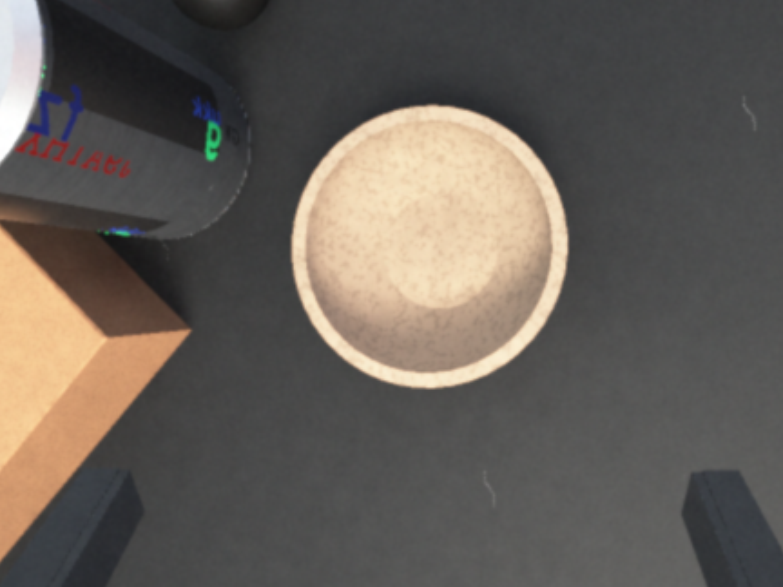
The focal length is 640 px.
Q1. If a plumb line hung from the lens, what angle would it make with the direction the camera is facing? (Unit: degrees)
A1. 16°

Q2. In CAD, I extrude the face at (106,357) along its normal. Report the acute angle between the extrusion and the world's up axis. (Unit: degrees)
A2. 90°

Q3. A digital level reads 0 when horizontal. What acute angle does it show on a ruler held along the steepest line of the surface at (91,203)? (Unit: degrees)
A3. 90°

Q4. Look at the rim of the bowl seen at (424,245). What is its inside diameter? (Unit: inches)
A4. 3.4 inches

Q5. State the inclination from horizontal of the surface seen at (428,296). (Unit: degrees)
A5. 1°

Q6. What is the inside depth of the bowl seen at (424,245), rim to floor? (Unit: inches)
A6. 1.0 inches

